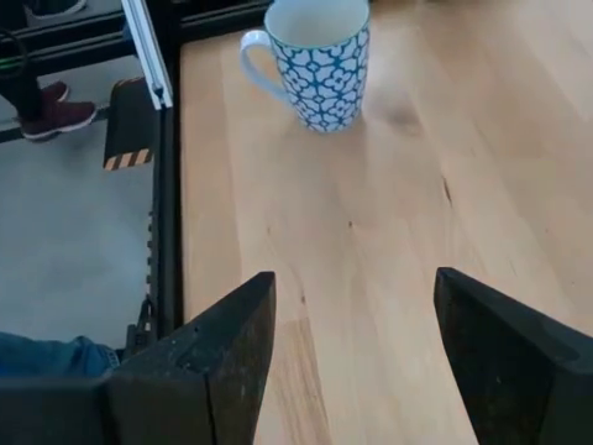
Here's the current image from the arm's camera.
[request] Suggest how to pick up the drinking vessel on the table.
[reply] Grasp it gently by its handle or around its body and keep it upright in case there is liquid inside.
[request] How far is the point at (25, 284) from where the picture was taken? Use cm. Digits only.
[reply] 125.4
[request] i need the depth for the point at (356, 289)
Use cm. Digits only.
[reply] 30.5
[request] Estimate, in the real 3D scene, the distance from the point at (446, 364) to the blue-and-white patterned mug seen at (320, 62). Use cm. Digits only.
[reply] 23.7
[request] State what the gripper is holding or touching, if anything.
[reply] The gripper is open, with nothing held between its black fingers.
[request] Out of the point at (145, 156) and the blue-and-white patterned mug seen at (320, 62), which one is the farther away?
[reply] point at (145, 156)
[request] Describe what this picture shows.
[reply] Two black gripper fingers reach over a light wooden tabletop with a patterned mug on it, while a person's shoe and some blue fabric are visible off the table's edge at the left.
